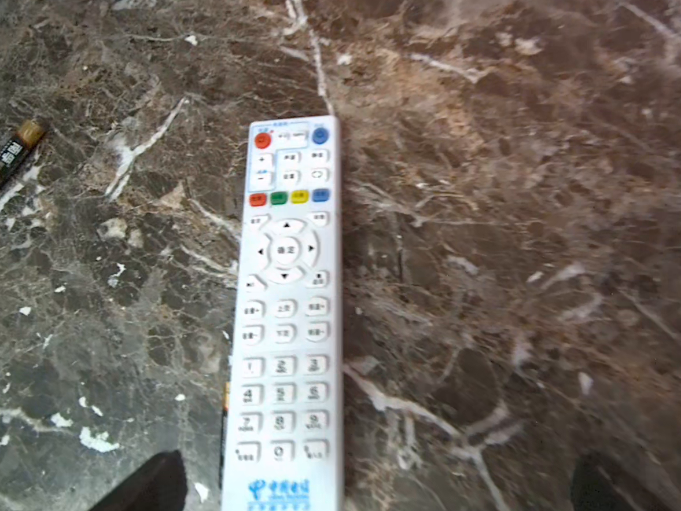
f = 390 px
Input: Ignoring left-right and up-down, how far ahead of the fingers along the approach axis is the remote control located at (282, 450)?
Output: approx. 2.0 inches
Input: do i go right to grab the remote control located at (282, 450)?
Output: no
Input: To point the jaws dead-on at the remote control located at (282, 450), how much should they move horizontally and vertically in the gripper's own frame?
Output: 1.5 inches left, then 2.1 inches down
